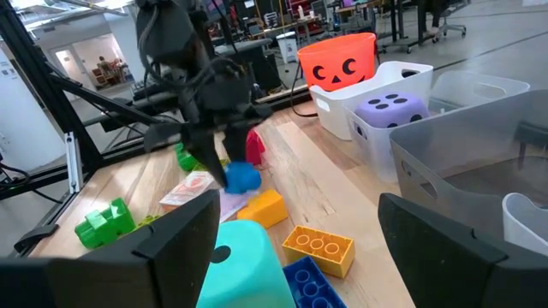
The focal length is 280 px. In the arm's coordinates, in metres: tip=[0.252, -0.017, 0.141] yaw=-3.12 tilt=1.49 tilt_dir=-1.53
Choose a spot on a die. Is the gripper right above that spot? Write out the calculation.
Die: pixel (392, 109)
Where the gripper would land: below the picture
Offset right in the picture ≈ 0.129 m
Offset up in the picture ≈ 0.264 m
Picture right, in the arm's axes = (cos(yaw), sin(yaw)) = (cos(-3.12), sin(-3.12)) = (-1.000, -0.022)
Picture up, in the arm's axes = (-sin(yaw), cos(yaw)) = (0.022, -1.000)
Move = offset right × picture right + offset up × picture up = 0.129 × (-1.000, -0.022) + 0.264 × (0.022, -1.000) = (-0.123, -0.267) m
Goal = tip + move = (0.252, -0.017) + (-0.123, -0.267) = (0.129, -0.284) m
Distance to move = √((-0.123)² + (-0.267)²) = 0.294 m
Lined up (within 0.02 m)? 0.294 ≥ 0.02, so no
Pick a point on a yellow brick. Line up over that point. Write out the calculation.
Yellow brick: pixel (265, 210)
Where the gripper would land: below the picture
Offset right in the picture ≈ -0.056 m
Offset up in the picture ≈ 0.187 m
Picture right, in the arm's axes = (cos(yaw), sin(yaw)) = (cos(-3.12), sin(-3.12)) = (-1.000, -0.022)
Picture up, in the arm's axes = (-sin(yaw), cos(yaw)) = (0.022, -1.000)
Move = offset right × picture right + offset up × picture up = -0.056 × (-1.000, -0.022) + 0.187 × (0.022, -1.000) = (0.060, -0.186) m
Goal = tip + move = (0.252, -0.017) + (0.060, -0.186) = (0.312, -0.203) m
Distance to move = √(0.060² + (-0.186)²) = 0.195 m
Lined up before moving (within 0.02 m)? 0.195 ≥ 0.02, so no
